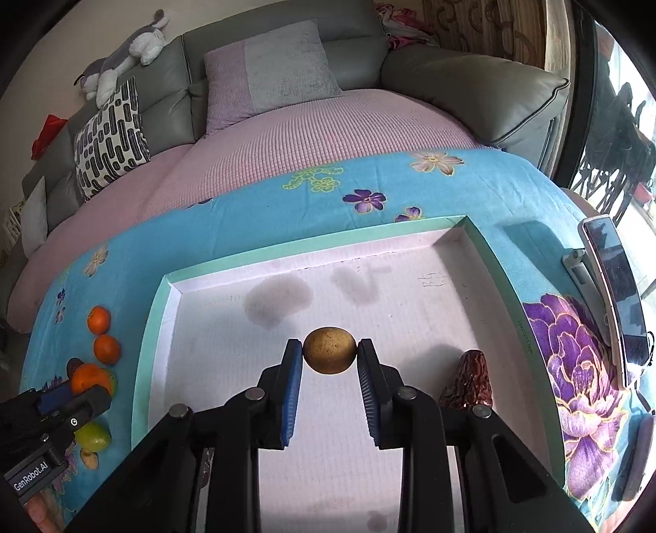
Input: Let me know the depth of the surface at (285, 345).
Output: The surface at (285, 345) sits 18.2 centimeters from the camera.
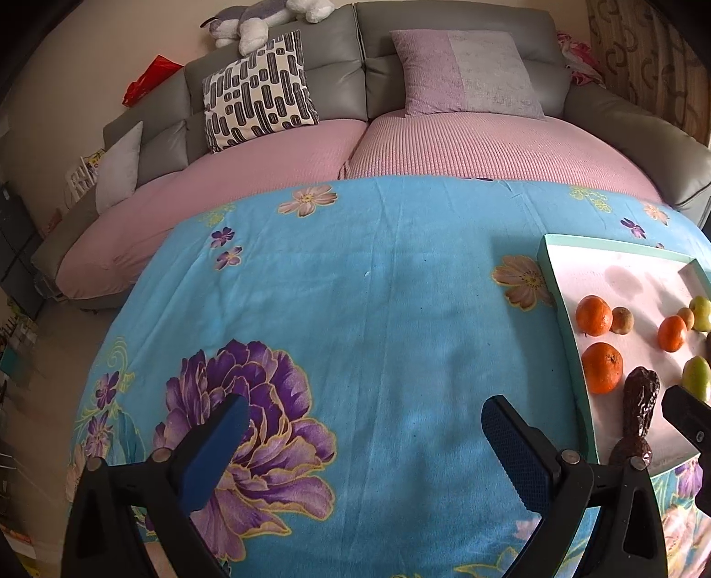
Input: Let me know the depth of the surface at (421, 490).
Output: The surface at (421, 490) sits 13.7 centimeters from the camera.
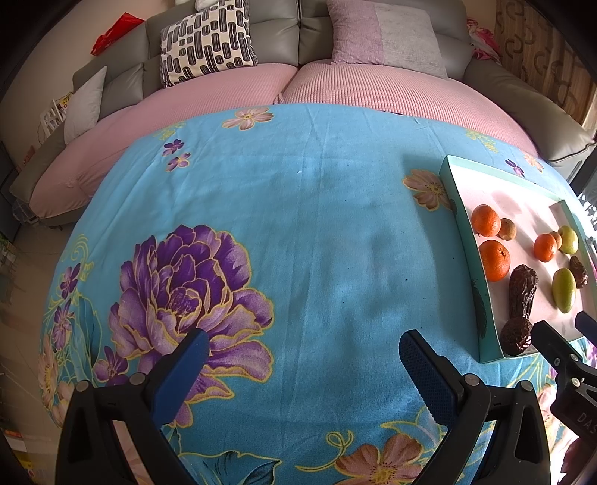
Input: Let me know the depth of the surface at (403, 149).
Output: The surface at (403, 149) sits 26.4 centimeters from the camera.
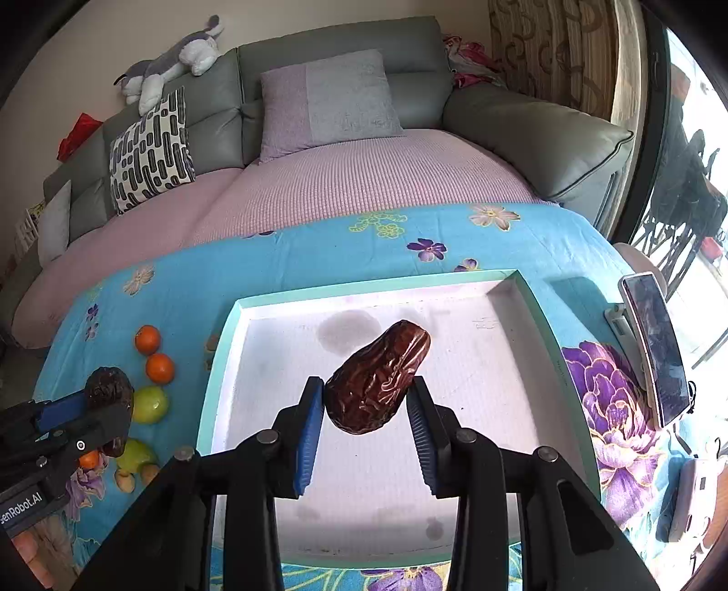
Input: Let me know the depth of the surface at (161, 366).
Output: The surface at (161, 366) sits 23.7 centimeters from the camera.
